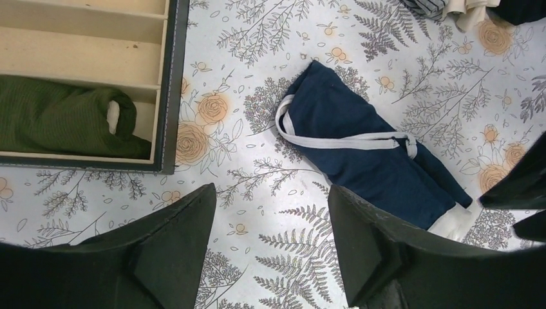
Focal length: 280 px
### How much farther forward along the gripper's pointing direction is the navy cloth @ (x=410, y=187) than the fingertips in inches?
about 2.5in

### Work out how far left or right the navy cloth @ (x=410, y=187) is from the claw. Give it in inches.
5.1in right

### Tell me the sideways distance I'd have to cover to line up with the green garment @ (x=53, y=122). Give it in inches.
5.9in left

### How far forward along the approach axis does the green garment sit relative to the gripper's fingertips in inches?
about 2.3in

